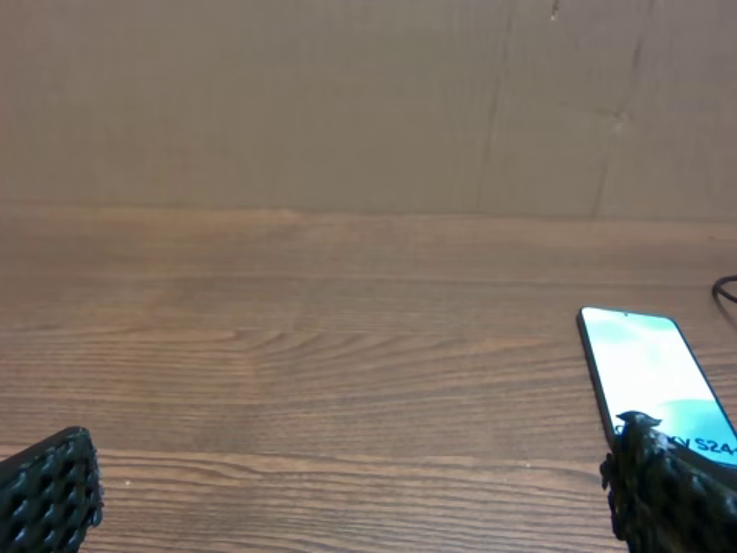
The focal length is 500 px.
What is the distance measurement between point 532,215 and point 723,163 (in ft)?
0.748

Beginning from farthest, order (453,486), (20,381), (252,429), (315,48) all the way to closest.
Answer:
1. (315,48)
2. (20,381)
3. (252,429)
4. (453,486)

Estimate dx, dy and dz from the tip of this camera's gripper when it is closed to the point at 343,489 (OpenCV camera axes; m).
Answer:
(-0.008, 0.085, 0.182)

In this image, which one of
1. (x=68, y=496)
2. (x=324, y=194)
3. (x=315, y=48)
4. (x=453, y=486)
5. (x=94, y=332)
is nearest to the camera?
(x=68, y=496)

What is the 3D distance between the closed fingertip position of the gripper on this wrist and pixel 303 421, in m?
0.234

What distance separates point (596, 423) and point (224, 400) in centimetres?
24.5

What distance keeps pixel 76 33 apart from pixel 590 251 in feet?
1.948

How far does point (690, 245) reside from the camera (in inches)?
22.50

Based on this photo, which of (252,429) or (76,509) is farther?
(252,429)

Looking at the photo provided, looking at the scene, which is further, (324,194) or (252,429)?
(324,194)

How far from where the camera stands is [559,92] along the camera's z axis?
55.8 cm

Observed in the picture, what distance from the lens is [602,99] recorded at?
0.565m

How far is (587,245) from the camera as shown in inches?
22.07

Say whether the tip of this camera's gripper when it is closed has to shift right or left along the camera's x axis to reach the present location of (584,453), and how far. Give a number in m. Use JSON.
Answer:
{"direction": "right", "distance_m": 0.137}

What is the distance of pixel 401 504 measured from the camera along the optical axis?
272mm

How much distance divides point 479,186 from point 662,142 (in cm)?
21.2

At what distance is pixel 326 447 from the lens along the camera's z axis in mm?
301

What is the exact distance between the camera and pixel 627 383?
35.3 centimetres

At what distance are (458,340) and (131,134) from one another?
1.435 ft

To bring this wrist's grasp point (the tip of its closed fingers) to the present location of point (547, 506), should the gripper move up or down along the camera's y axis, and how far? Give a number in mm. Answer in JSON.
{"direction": "down", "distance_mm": 91}

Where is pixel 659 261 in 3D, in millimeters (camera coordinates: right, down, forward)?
(300, -15, 532)

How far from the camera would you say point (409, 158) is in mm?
587

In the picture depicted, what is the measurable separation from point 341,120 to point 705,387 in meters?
0.418

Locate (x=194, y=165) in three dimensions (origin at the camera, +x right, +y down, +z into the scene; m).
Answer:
(-0.207, -0.132, 0.579)

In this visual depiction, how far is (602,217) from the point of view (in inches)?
24.68

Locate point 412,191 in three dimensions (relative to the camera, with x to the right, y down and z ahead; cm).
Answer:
(5.2, -10.3, 60.7)

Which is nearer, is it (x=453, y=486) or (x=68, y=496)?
(x=68, y=496)
